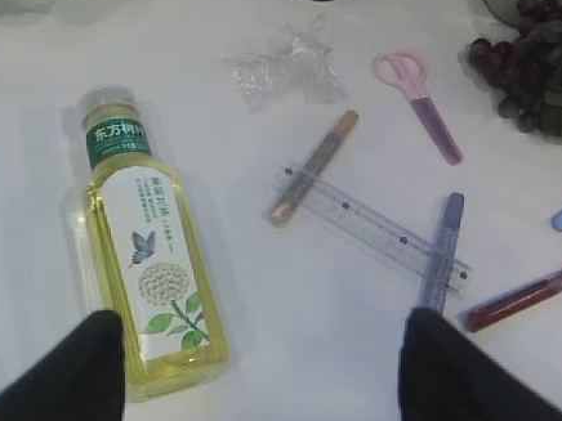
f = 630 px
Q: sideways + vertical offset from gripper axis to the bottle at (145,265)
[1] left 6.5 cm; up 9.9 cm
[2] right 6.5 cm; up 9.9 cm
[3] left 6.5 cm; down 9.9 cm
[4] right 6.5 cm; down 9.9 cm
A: [3]
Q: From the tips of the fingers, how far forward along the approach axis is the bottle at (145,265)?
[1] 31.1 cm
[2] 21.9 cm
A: [2]
